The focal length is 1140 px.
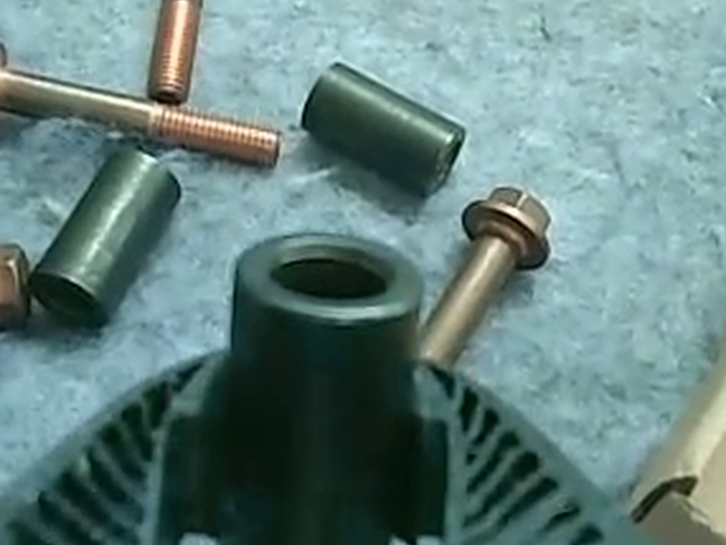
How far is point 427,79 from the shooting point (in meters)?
0.28

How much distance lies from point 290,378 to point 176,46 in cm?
17.7

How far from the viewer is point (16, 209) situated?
0.25 metres

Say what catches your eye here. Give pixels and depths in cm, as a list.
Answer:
- black sleeve (321,422): 10.9 cm
- bolt (478,269): 24.2 cm

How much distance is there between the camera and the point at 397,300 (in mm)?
109

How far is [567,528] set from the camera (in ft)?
0.32

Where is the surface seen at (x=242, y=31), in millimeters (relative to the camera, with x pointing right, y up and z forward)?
(-30, 61, 284)

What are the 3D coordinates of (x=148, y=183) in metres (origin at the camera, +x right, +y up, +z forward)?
(-0.045, 0.019, 0.241)

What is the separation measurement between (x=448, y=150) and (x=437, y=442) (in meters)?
0.15

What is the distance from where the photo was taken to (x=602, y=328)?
249mm

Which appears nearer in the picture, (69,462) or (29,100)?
(69,462)

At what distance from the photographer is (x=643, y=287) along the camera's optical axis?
0.839ft

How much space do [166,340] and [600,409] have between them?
0.296 feet

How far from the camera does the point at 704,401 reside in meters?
0.19

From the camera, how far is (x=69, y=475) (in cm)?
10.2

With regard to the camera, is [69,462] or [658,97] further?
[658,97]
